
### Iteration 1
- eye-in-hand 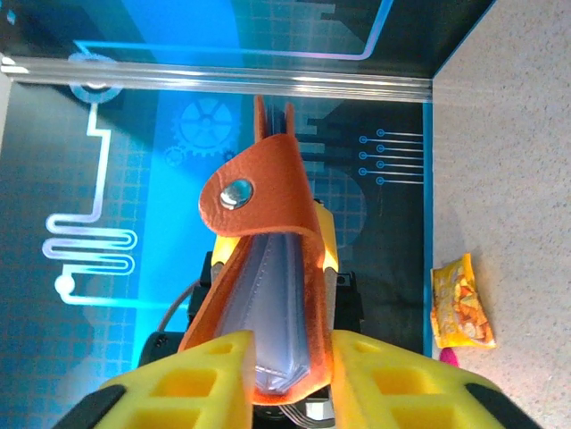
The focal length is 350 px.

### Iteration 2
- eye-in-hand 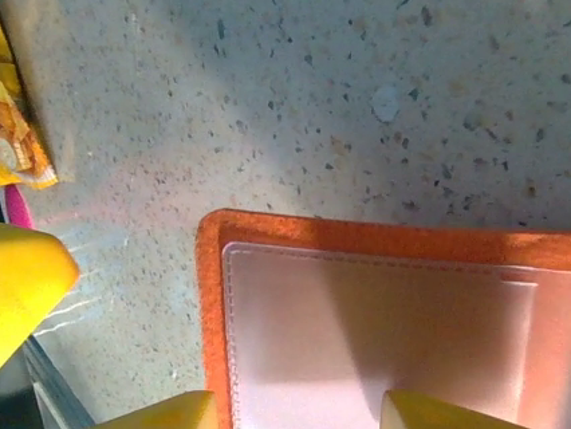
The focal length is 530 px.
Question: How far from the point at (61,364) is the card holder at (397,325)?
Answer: 450 mm.

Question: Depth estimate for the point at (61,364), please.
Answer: 469 mm.

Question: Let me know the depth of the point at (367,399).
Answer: 101 mm.

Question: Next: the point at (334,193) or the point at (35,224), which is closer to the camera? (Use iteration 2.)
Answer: The point at (334,193).

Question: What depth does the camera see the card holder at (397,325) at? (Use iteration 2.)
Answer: 94 mm.

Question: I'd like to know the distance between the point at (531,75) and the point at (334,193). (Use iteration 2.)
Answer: 57 mm.

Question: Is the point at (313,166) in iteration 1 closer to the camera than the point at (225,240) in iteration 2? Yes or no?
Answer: No.

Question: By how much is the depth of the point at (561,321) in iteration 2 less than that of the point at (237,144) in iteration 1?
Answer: 693 mm.

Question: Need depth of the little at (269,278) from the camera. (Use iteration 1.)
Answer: 104 mm.

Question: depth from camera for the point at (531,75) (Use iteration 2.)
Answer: 88 mm.

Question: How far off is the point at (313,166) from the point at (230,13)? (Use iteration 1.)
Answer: 332 mm.

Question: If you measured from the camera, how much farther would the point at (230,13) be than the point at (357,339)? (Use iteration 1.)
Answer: 524 mm.

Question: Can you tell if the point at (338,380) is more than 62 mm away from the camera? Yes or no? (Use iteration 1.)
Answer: Yes.

